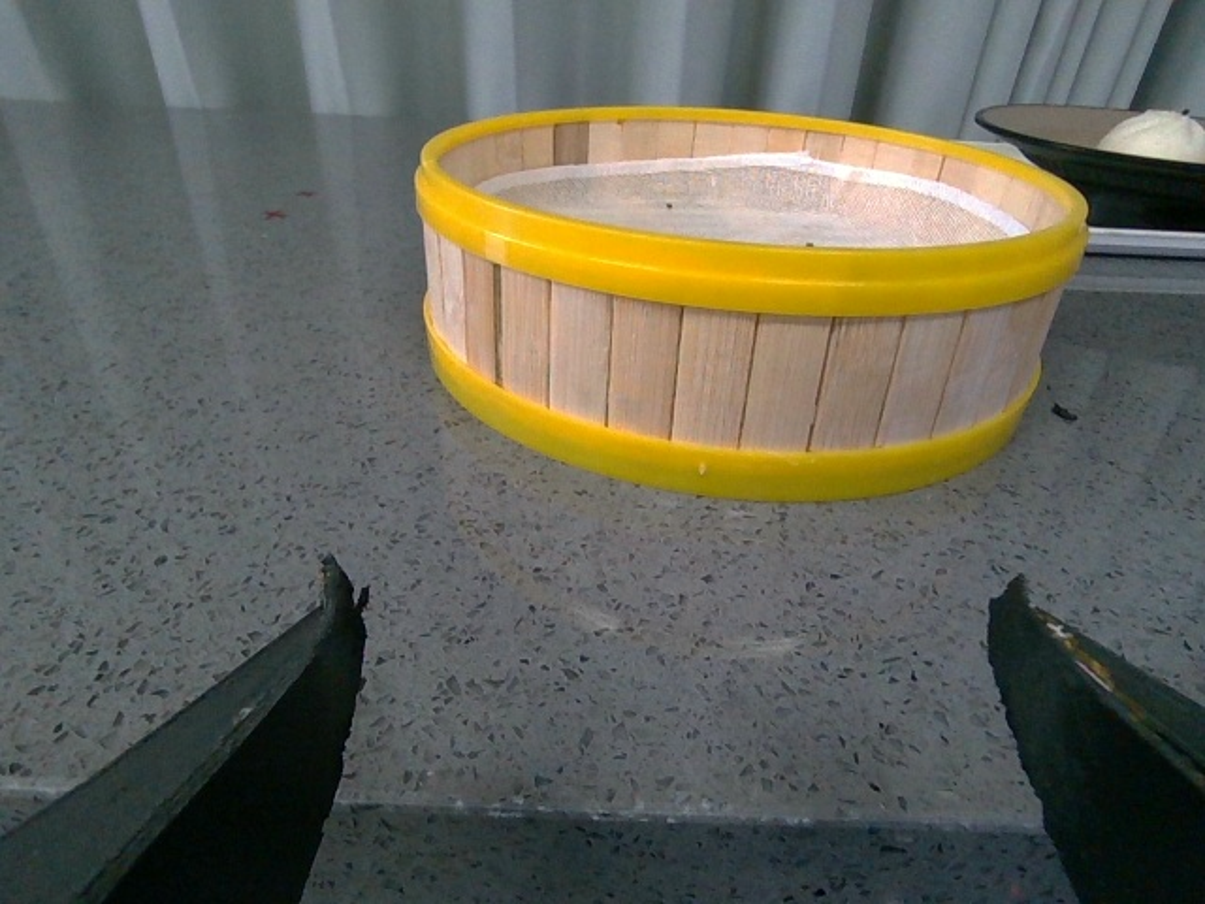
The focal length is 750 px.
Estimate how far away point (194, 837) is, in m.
0.065
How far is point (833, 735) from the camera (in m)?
0.138
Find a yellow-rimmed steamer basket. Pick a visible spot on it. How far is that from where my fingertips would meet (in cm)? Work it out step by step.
Where the fingertips would meet: pixel (667, 621), depth ≈ 10.2 cm
Yellow-rimmed steamer basket: pixel (659, 358), depth ≈ 18.4 cm
Forward = object depth - fingertip depth = 18.4 - 10.2 = 8.2 cm
Right of the fingertips ≈ 0.5 cm
Down from the fingertips ≈ -4.7 cm
Straight-line distance = √(forward² + right² + down²) = √(8.2² + 0.5² + (-4.7)²) = 9.5 cm
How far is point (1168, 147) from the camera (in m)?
0.393
